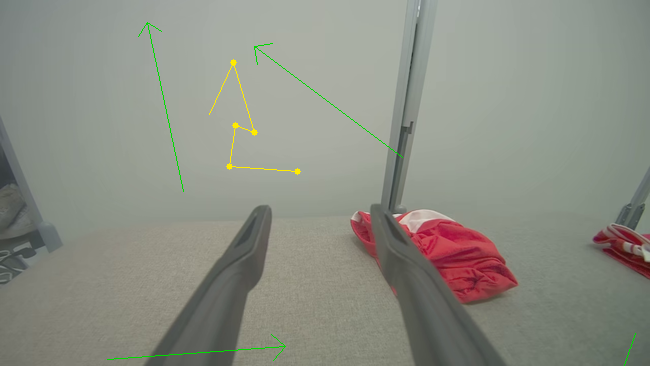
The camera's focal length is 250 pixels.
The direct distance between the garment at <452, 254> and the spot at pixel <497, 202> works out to 69.1 cm.
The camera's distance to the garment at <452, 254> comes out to 28.5 cm.
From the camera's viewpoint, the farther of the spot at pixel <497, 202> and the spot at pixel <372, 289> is the spot at pixel <497, 202>.
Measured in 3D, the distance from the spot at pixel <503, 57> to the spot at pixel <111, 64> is 96.9 cm.
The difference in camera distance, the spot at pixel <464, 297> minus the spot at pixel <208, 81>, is -31.7 cm.
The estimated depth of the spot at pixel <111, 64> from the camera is 53.5 cm.
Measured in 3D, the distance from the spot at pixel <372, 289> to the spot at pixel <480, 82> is 67.3 cm.
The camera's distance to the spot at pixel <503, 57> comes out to 66.4 cm.
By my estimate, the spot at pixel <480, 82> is 68.2 cm from the camera.
